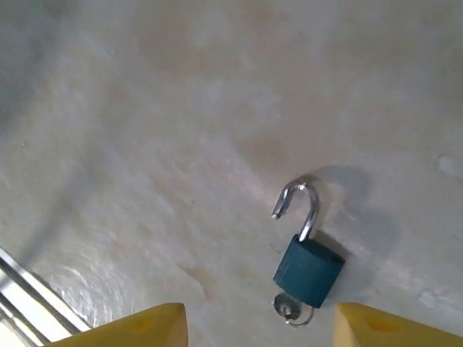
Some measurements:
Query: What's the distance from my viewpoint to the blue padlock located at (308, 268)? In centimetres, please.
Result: 18.7 centimeters.
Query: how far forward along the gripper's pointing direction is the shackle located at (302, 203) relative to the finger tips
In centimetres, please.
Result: 9.9 centimeters.
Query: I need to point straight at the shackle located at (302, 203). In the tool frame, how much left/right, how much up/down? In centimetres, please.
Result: Right by 2.0 centimeters, down by 3.0 centimeters.
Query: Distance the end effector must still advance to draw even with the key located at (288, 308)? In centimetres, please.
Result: 8.6 centimeters.
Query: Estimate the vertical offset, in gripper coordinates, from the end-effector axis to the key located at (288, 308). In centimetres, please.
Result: Down by 8.1 centimeters.
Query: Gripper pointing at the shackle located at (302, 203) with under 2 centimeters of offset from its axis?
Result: Nope.
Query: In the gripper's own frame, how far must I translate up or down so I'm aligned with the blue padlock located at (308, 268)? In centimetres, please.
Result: Down by 5.1 centimeters.
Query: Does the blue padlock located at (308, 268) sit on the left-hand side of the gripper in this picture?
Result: Nope.
